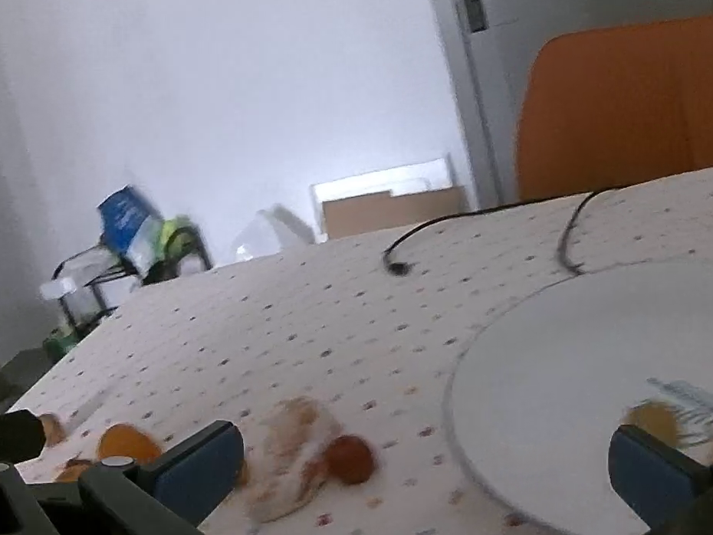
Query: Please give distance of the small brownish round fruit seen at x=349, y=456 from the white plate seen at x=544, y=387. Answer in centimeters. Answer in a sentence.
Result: Between the small brownish round fruit seen at x=349, y=456 and the white plate seen at x=544, y=387, the distance is 10.4 cm.
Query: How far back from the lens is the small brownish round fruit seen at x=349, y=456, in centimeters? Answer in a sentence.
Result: The small brownish round fruit seen at x=349, y=456 appears at a camera distance of 27.1 cm.
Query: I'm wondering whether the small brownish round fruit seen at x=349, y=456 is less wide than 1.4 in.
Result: yes
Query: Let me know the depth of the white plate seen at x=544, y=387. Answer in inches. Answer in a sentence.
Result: Looking through the camera, the white plate seen at x=544, y=387 is about 11.2 in away.
